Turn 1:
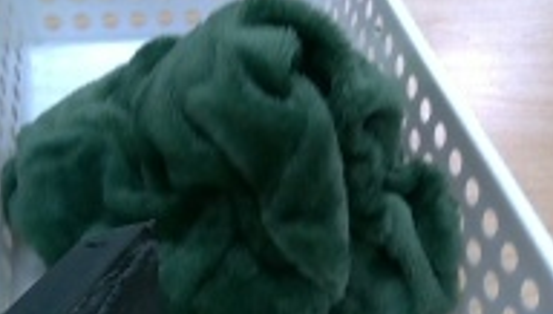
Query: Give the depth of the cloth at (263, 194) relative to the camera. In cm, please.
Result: 18.0 centimeters
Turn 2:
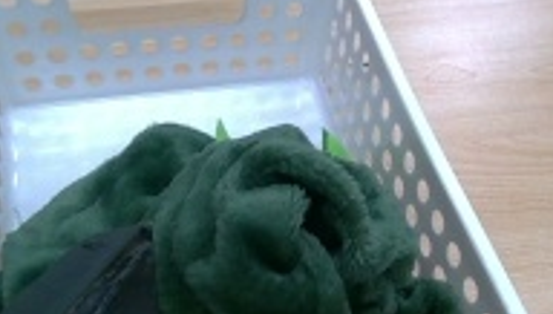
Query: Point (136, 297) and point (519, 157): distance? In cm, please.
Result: 28.2 centimeters
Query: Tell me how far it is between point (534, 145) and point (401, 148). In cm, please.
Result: 12.9 centimeters
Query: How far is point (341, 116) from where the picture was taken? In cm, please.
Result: 30.6 centimeters
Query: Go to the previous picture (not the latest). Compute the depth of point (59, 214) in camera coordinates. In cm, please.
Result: 22.3 centimeters
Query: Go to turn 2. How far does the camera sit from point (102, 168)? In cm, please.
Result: 24.5 centimeters
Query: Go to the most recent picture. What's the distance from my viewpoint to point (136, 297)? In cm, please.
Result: 8.8 centimeters
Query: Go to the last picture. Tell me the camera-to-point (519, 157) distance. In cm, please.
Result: 32.6 centimeters
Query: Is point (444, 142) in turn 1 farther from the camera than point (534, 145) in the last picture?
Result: No
